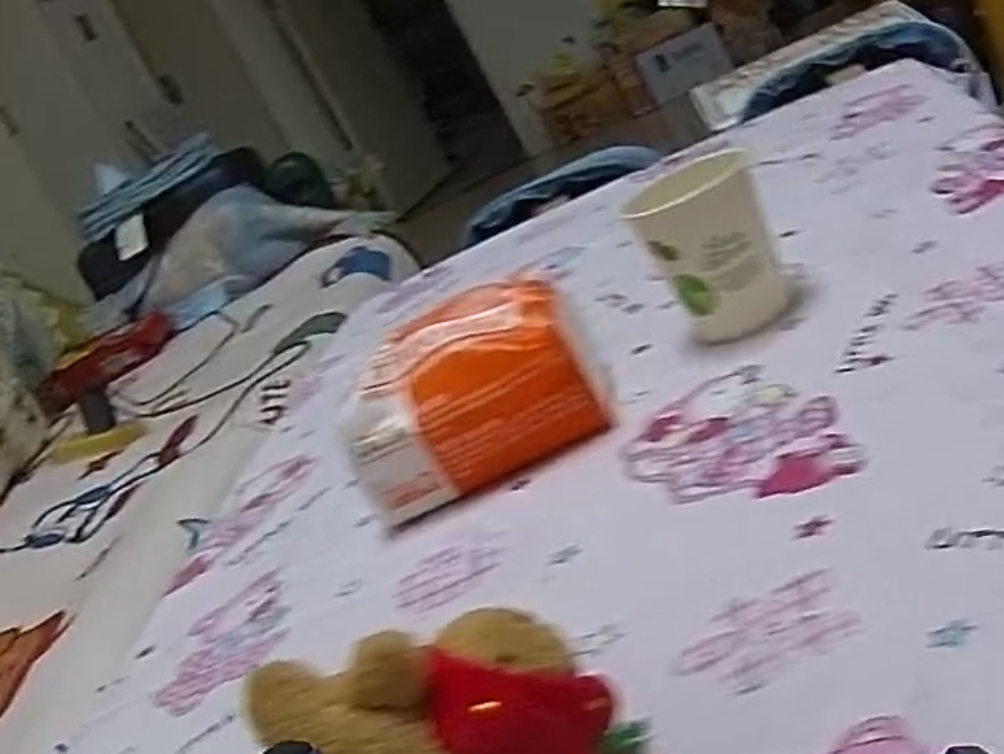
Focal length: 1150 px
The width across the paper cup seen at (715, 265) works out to 5.1 cm.
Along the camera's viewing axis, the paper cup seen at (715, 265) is 48.2 cm out.
